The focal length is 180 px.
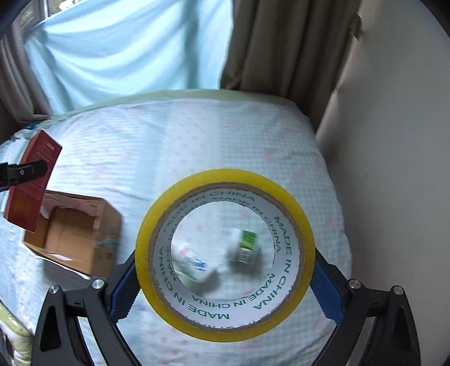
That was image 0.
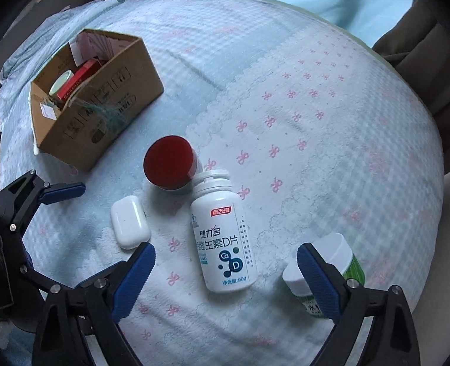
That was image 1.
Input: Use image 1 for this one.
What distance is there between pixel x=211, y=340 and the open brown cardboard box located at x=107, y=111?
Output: about 0.290 m
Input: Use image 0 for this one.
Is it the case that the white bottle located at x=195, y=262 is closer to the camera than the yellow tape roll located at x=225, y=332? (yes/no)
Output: no
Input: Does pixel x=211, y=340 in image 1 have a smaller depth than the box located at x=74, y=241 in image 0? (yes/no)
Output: yes
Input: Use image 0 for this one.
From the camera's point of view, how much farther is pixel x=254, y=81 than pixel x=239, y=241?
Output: about 0.337 m
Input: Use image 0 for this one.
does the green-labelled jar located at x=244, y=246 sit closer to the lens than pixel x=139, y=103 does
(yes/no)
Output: yes
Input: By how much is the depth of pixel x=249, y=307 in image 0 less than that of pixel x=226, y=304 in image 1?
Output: 0.063 m
